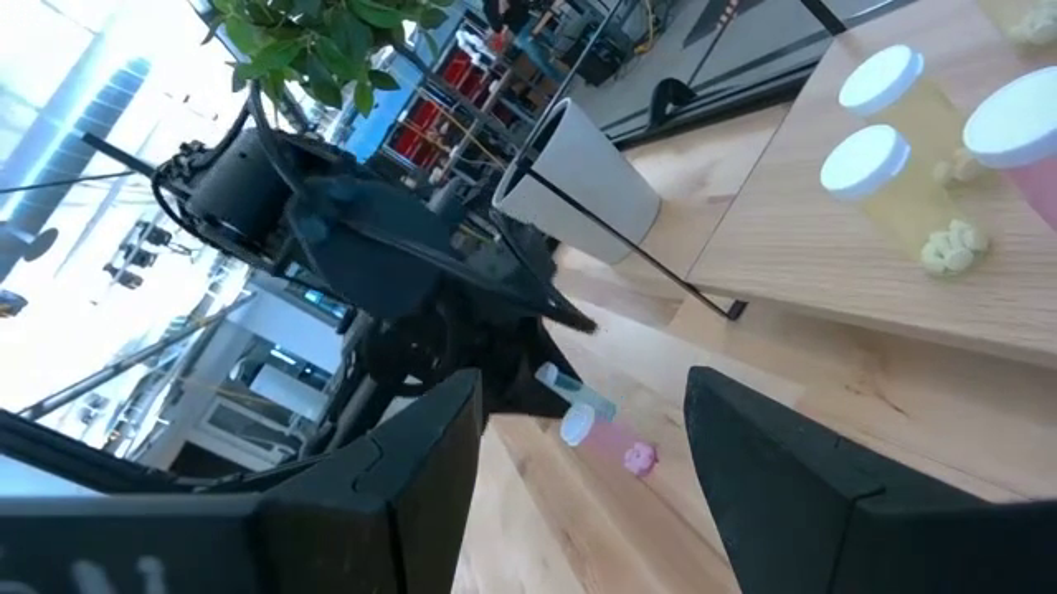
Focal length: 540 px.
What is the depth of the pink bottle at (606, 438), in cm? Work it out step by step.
True size ≈ 6.8 cm
Endpoints: (564, 417), (654, 462)
Apparent size = √((654 − 564)² + (462 − 417)²) = 101 px
Distance from the camera = focal length × true size / apparent size = 540 × 6.8 / 101 = 36.4 cm
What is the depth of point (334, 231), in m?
0.255
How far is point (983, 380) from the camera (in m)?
0.211
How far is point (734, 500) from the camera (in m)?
0.086
